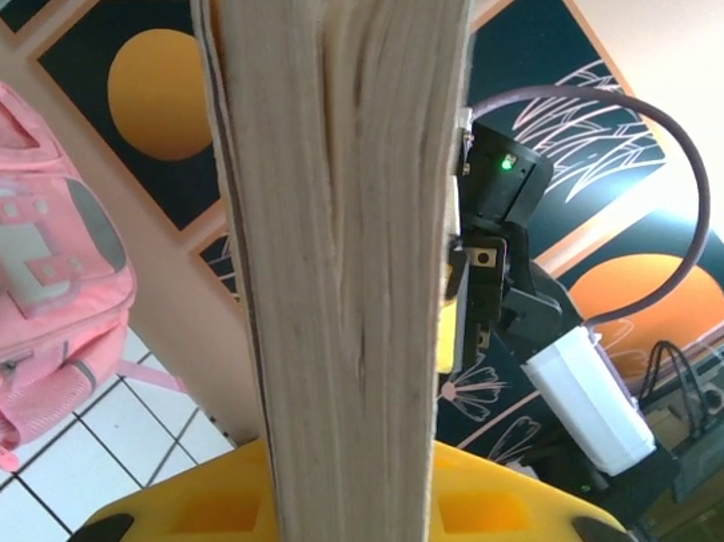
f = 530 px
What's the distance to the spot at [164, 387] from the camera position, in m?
approx. 0.677 m
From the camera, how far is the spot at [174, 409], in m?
approx. 0.664 m
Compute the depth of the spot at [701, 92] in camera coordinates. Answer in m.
approx. 0.720 m
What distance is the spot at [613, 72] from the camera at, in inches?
approx. 28.2 in
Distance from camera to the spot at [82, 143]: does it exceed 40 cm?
yes
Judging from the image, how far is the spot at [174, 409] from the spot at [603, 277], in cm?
approx. 61.2 cm
